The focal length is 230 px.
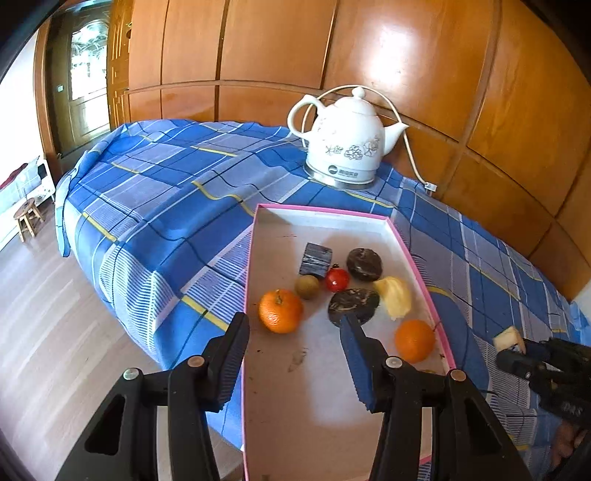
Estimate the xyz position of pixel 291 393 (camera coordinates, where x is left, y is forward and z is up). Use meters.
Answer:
(0.001, 0.160, -0.109)

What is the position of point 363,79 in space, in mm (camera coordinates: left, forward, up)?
(-173, 411, 440)

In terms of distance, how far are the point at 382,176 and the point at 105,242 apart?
22.91 inches

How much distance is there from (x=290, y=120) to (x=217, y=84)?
0.456m

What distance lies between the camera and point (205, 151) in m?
0.471

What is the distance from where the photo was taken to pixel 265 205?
0.283m

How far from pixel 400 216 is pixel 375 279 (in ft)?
0.548

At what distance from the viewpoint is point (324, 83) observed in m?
0.465

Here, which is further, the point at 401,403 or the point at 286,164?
the point at 286,164

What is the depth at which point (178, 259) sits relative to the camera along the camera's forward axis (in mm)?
221

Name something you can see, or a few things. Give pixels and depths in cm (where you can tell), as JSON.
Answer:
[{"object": "little red fruit", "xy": [337, 279], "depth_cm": 22.3}, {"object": "white kettle", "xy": [345, 142], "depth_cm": 35.4}, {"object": "pink-edged tray", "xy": [255, 236]}]

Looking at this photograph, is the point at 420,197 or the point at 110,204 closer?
the point at 110,204

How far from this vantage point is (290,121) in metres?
0.393

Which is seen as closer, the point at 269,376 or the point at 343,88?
the point at 269,376

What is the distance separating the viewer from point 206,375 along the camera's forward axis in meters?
0.071

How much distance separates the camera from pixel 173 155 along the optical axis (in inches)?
17.64

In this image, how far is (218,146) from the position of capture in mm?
496

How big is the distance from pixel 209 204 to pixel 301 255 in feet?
0.517
